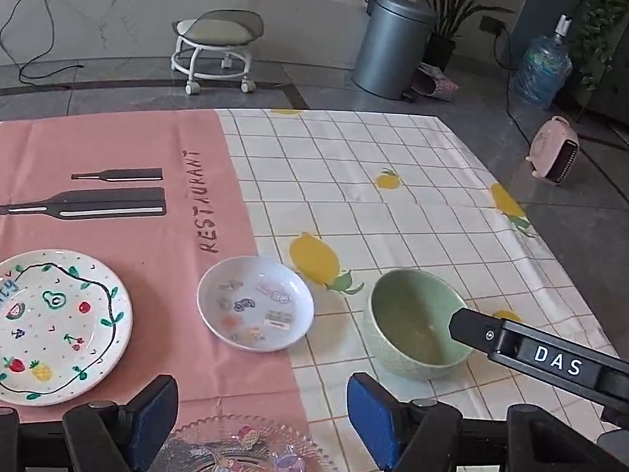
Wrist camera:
To land on the pink placemat near (111, 206), should the green bowl near (418, 332) move up or down on screen?
up
In this image, would the pink placemat near (111, 206) be right or left of the green bowl near (418, 332)?
left
At a 7 cm opening, is the small white dish near (256, 302) too wide for the gripper fingers?
yes
